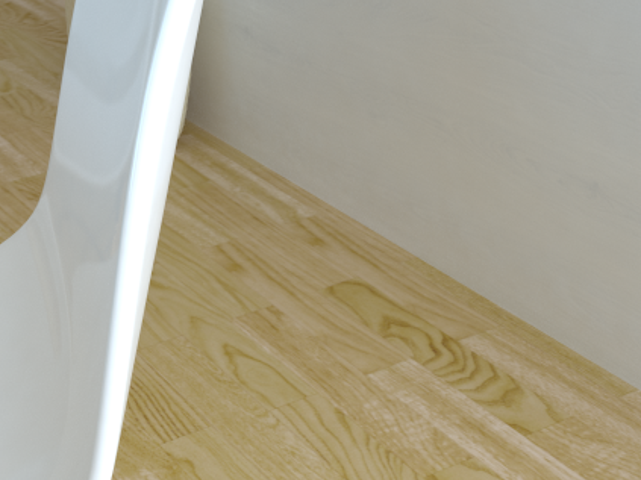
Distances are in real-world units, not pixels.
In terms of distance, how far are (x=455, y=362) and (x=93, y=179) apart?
3.17 ft

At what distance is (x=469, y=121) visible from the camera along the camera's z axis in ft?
6.27

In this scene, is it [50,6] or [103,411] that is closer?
[103,411]

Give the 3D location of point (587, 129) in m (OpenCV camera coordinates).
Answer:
(0.33, -0.14, 1.72)

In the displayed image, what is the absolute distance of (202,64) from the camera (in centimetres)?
256

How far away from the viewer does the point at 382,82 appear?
206 centimetres

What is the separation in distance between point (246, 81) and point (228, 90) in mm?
80

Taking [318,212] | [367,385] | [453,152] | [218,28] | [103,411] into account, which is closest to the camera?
[103,411]

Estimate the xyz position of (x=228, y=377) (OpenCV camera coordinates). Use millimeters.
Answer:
(-125, 186, 1811)

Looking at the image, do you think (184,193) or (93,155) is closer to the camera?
(93,155)

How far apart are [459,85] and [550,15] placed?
0.73 ft

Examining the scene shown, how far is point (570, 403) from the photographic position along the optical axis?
5.73 ft

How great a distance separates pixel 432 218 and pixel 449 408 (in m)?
0.40

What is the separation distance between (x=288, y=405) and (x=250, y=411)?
50 mm

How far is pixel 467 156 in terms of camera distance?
1.94 m

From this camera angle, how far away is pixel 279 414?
5.69 ft

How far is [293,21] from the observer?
2234 mm

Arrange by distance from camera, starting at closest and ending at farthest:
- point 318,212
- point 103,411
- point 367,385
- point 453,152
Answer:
point 103,411
point 367,385
point 453,152
point 318,212

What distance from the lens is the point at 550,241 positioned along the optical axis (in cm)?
184

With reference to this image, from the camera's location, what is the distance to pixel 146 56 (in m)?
0.85

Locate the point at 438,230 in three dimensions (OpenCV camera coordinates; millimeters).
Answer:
(175, -14, 2048)

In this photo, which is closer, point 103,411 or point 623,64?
point 103,411

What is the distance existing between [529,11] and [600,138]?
19 cm
